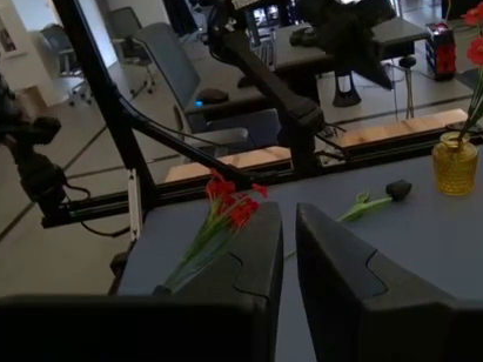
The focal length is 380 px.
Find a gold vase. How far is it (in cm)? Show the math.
Pixel: (455, 155)
Edges: (455, 132), (455, 194)
Size in pixels = 194 - 132 = 62 px
Physical size ~ 11.0 cm
Distance = focal length * physical size / size in pixels = 380 * 11.0 / 62 = 67.4 cm
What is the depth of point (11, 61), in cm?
481.5
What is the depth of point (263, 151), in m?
0.99
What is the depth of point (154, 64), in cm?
151.9
